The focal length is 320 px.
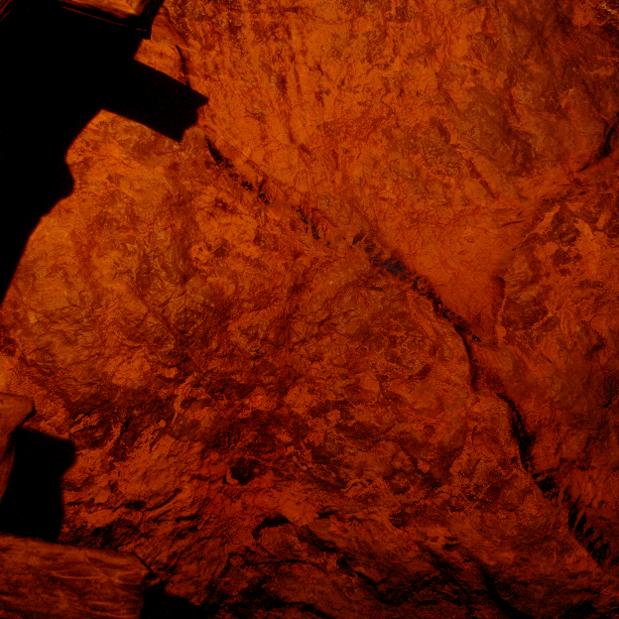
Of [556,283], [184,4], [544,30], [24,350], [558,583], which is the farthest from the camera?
[544,30]

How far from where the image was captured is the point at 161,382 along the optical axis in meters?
1.04

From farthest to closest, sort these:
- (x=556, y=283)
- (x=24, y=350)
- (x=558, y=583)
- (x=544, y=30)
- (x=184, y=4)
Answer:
(x=544, y=30) > (x=184, y=4) > (x=556, y=283) > (x=558, y=583) > (x=24, y=350)

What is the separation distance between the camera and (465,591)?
1.10m

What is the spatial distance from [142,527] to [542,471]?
1307 mm

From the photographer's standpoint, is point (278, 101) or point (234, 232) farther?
point (278, 101)

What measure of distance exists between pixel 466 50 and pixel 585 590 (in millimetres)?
2244

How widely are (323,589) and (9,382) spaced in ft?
4.14

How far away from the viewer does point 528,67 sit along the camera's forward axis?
5.00ft

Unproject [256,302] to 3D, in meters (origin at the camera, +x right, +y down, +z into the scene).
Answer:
(-0.20, -0.03, 1.22)

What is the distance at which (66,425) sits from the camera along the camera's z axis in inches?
36.4

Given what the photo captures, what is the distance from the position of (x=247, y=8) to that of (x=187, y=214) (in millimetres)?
1139

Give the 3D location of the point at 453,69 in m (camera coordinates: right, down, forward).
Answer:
(0.70, -1.16, 1.53)

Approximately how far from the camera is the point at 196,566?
3.63 ft

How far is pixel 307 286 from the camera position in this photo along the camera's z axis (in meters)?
1.29

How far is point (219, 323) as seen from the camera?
1167 mm

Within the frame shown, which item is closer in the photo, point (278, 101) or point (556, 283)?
point (556, 283)

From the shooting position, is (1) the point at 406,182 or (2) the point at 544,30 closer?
(1) the point at 406,182

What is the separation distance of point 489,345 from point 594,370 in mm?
385

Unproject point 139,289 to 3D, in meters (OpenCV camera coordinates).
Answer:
(-0.56, -0.07, 1.05)

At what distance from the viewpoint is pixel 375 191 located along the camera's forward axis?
144 centimetres

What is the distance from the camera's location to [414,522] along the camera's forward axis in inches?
43.7

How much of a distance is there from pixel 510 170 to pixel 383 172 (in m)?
0.58
